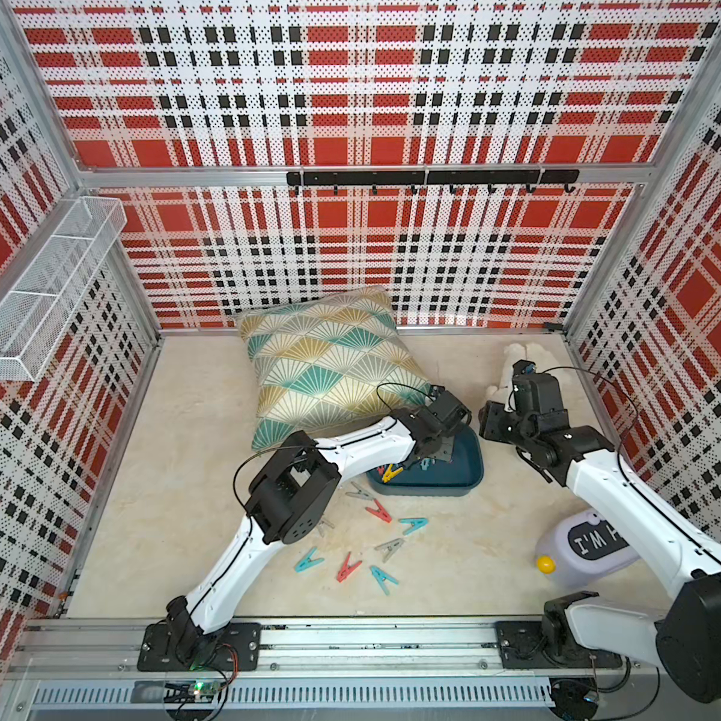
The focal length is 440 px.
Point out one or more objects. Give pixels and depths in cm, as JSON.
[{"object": "white wire mesh shelf", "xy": [21, 337], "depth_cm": 70.6}, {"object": "metal base rail", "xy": [316, 671], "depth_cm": 74.0}]
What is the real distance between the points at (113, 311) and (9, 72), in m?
0.499
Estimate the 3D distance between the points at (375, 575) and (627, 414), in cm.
71.0
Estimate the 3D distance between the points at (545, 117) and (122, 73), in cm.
78.8
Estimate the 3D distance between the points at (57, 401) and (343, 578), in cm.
65.8
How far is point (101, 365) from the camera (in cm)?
103.9
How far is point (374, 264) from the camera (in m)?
1.137
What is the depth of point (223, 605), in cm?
63.2
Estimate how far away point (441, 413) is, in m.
0.769
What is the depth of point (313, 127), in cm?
86.0
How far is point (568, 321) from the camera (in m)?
1.253
